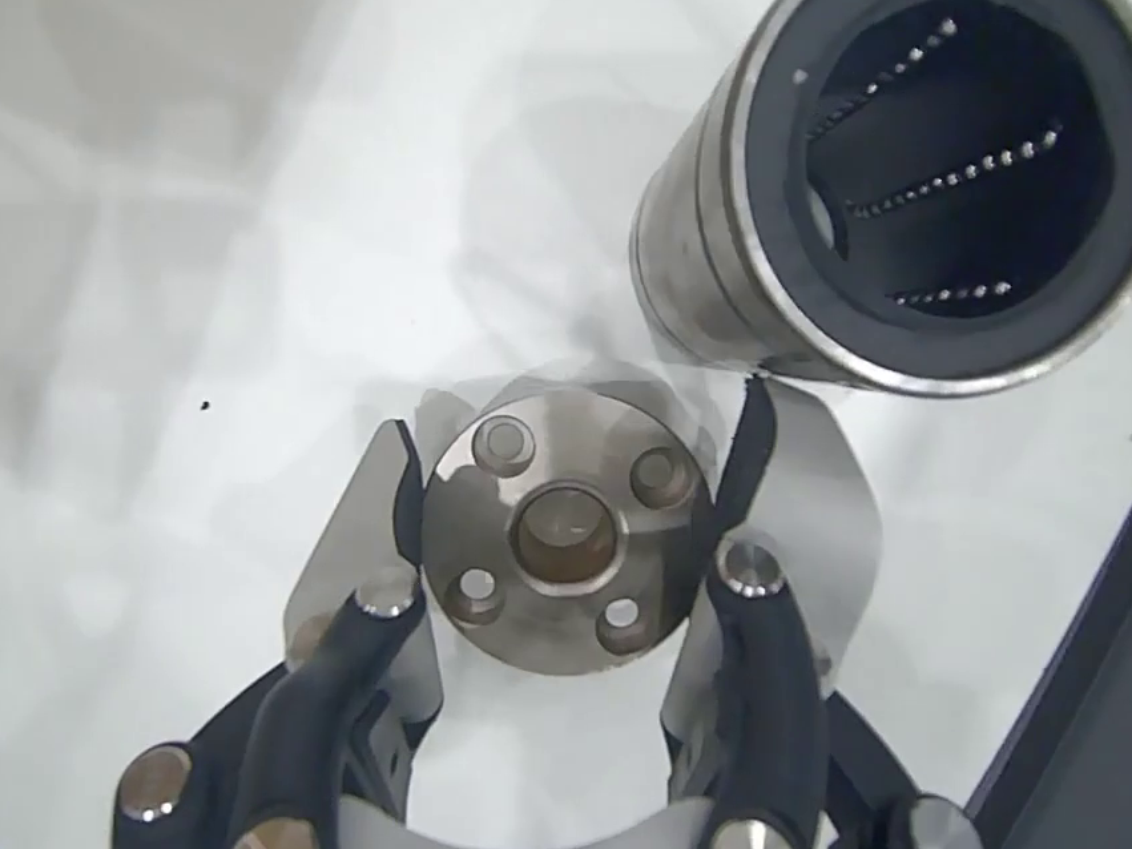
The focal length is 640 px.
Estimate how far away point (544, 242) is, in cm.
13.4
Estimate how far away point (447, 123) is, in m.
0.13
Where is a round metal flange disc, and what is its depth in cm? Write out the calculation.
Position in the image: (568, 535)
Edge pixels: (566, 389), (566, 674)
Apparent size = 674 - 389 = 285 px
Actual size ≈ 5.1 cm
Distance = focal length · actual size / apparent size = 640 · 5.1 / 285 = 11.5 cm
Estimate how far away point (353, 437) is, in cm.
14.0
